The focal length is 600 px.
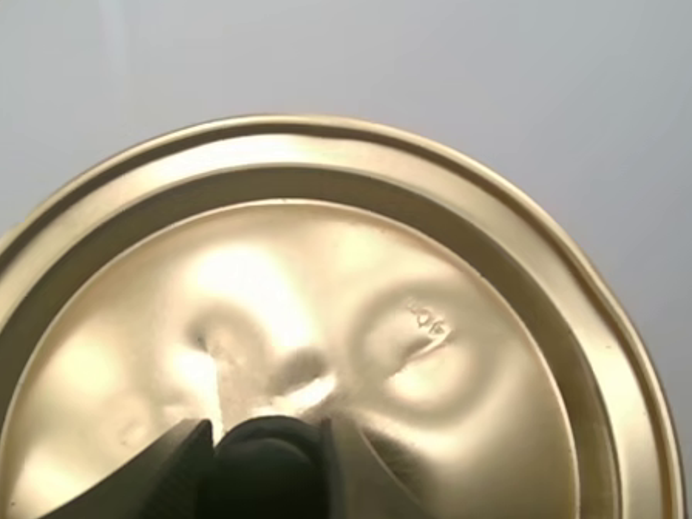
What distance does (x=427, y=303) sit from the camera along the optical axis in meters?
0.148

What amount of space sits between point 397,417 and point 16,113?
0.251 m

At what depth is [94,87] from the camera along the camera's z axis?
0.948 feet

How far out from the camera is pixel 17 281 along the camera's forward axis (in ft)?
0.474

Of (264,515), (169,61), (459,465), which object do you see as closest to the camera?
(264,515)

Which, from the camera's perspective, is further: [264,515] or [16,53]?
[16,53]

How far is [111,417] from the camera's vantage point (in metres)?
0.151

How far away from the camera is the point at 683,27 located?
0.270m

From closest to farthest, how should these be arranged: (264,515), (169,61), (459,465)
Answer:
(264,515) → (459,465) → (169,61)

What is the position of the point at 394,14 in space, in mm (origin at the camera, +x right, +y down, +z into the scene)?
(22, -113, 284)

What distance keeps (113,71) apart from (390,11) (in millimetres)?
134

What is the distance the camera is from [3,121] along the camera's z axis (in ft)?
0.951

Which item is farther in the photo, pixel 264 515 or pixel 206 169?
pixel 206 169

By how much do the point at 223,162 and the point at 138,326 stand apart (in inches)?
1.85

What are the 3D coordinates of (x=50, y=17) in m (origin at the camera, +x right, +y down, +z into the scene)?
(-0.147, -0.120, 0.299)

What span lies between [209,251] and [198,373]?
0.031 meters

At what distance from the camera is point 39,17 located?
0.982 feet

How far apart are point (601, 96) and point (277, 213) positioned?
0.591 feet

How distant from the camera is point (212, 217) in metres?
0.156

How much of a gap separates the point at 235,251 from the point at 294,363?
33 mm

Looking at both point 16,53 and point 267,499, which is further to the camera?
point 16,53

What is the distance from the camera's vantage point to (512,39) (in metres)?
0.276

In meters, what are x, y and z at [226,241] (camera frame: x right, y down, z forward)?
(-0.031, -0.004, 0.155)
